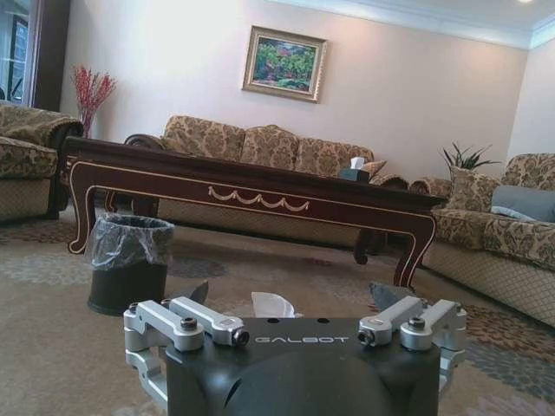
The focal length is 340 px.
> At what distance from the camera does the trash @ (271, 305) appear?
It's roughly 3.3 feet from the lens.
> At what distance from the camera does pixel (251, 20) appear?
That's 11.3 feet.
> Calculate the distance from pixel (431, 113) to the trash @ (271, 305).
Looks like 11.1 feet.
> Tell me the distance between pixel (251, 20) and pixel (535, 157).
9.2 feet or so.
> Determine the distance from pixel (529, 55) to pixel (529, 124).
Straight line: 2.6 feet.
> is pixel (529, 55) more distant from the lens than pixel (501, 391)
yes
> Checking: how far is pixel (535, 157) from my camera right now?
Around 7.7 feet.
